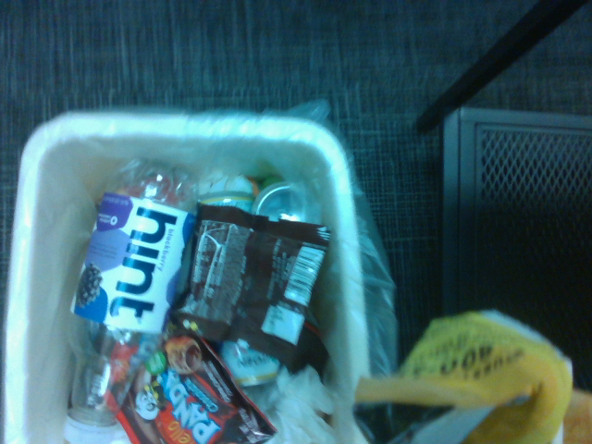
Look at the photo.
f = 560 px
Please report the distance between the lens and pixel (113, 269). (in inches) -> 12.8
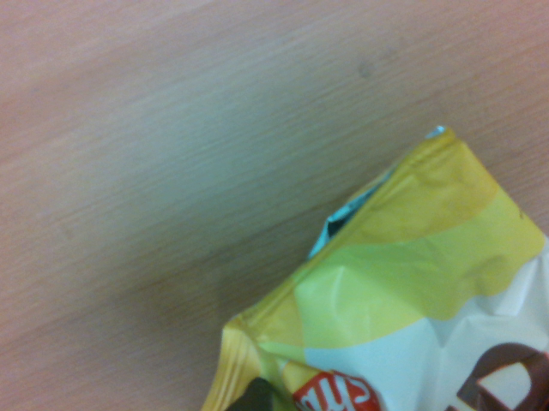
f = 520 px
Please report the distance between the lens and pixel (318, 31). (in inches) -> 5.2
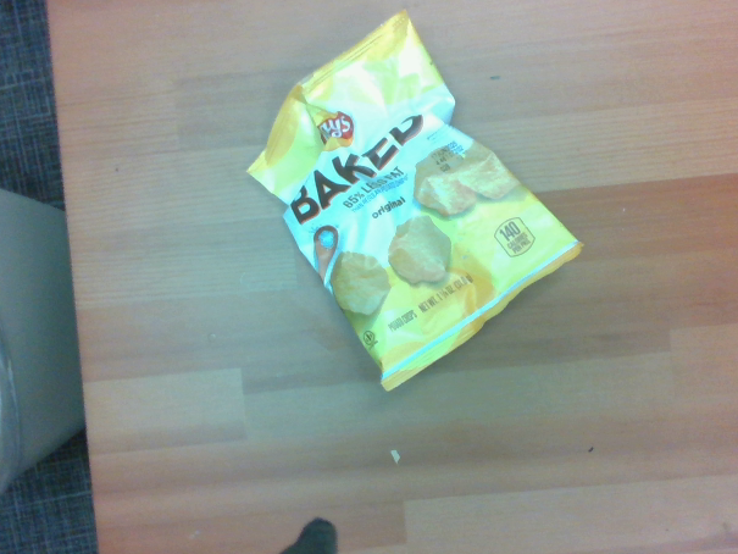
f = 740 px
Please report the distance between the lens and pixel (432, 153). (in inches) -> 15.6
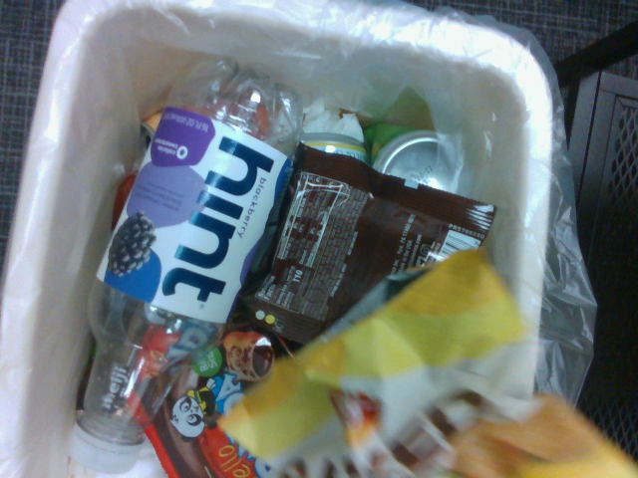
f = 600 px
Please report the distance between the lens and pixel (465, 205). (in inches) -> 9.3
